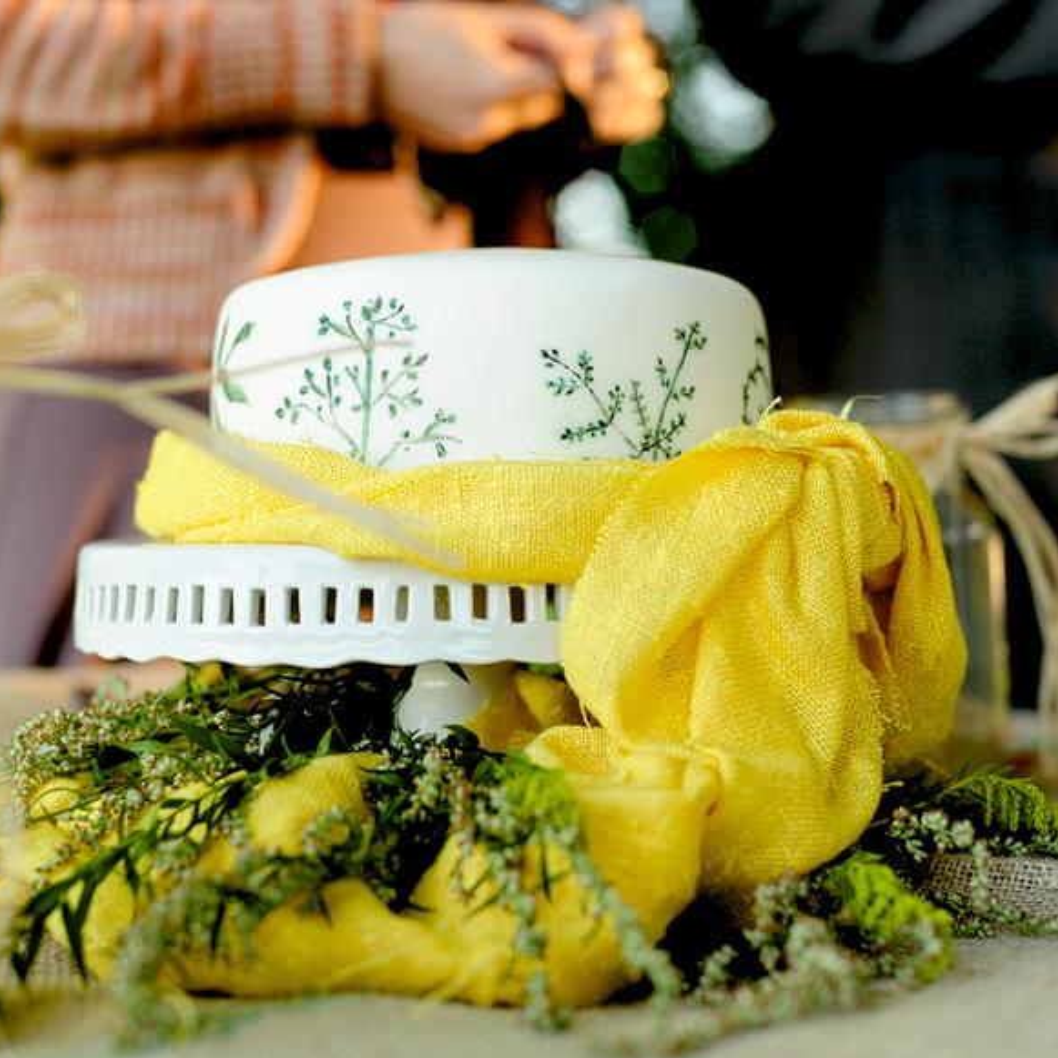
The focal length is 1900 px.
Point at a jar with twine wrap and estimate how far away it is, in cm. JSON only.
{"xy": [978, 550], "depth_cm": 90.4}
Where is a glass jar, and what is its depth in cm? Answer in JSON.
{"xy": [964, 554], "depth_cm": 89.6}
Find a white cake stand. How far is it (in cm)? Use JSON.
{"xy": [315, 618], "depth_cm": 61.8}
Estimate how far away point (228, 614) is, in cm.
63.5
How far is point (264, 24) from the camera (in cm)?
98.1
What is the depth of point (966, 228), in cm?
106.9
